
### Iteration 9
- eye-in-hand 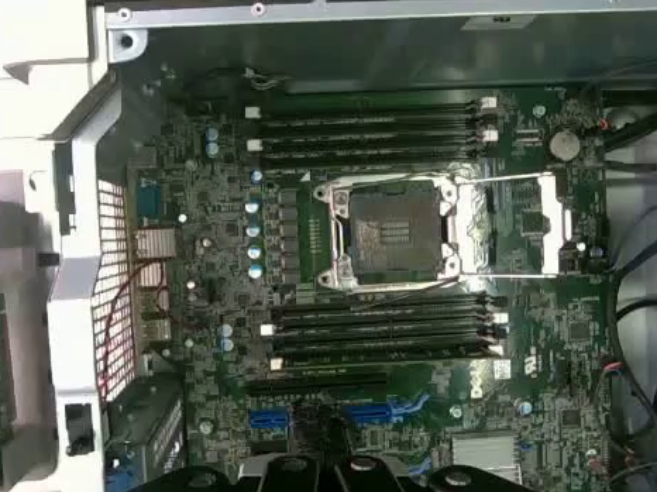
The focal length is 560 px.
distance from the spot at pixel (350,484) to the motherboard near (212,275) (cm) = 26.4

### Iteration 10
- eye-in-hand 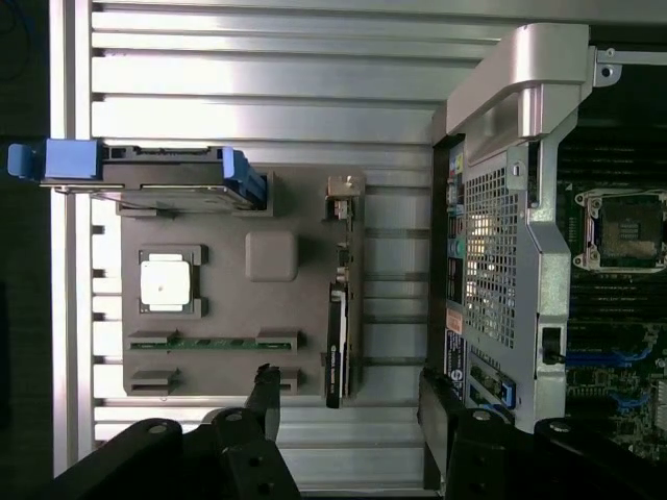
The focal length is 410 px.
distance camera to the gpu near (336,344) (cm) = 30.2
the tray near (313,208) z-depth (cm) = 37.1
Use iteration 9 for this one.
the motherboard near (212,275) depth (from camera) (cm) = 35.2

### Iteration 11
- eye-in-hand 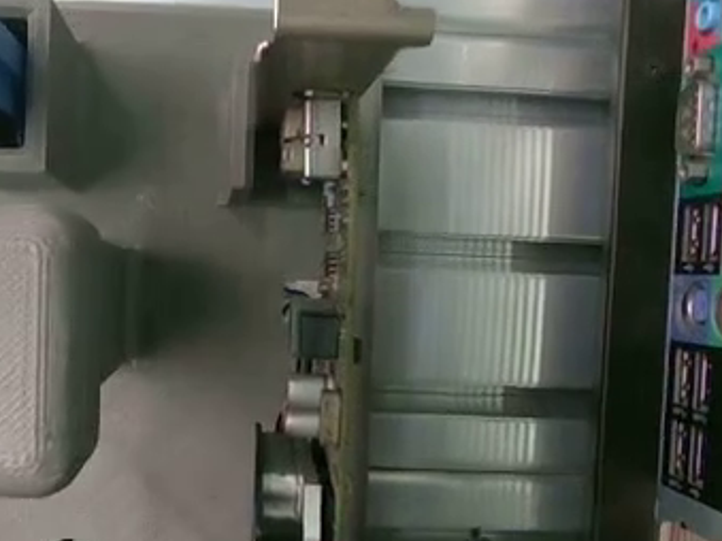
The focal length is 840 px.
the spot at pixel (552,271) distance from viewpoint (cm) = 23.7

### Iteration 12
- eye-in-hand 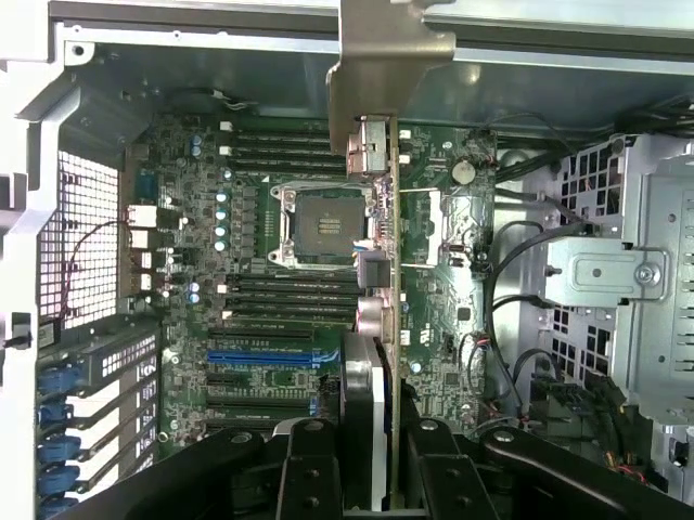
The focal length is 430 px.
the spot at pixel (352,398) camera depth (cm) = 11.3
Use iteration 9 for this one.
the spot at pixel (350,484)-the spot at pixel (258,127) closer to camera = spot at pixel (350,484)

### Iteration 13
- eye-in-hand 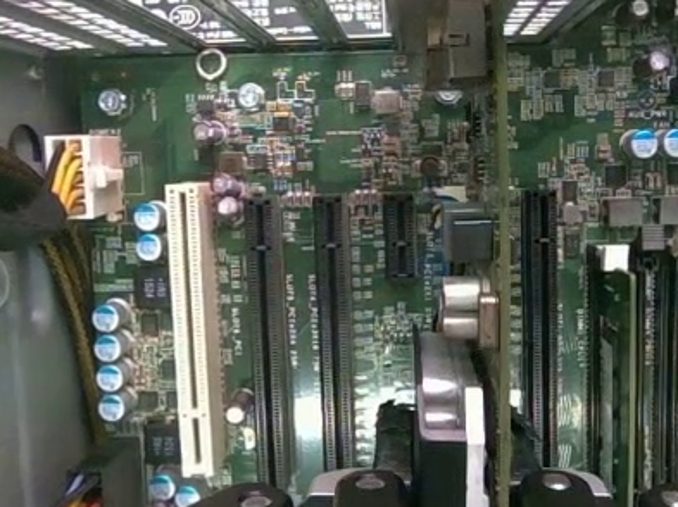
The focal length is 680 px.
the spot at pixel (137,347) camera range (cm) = 21.5
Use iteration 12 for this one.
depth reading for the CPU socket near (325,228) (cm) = 36.5

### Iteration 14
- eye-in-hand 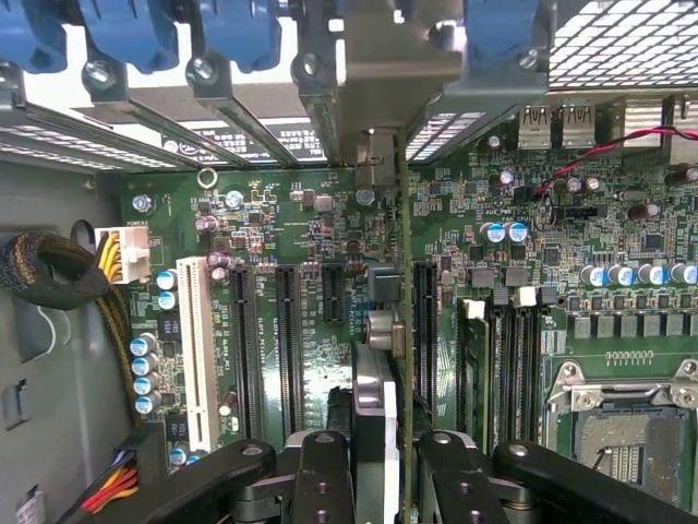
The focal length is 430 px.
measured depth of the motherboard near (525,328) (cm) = 19.1
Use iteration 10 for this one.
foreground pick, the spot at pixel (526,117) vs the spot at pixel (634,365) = spot at pixel (526,117)
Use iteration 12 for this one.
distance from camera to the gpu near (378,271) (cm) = 12.8
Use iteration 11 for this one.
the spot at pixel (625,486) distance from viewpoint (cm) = 22.4
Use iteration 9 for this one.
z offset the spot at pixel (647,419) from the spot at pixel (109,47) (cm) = 17.7
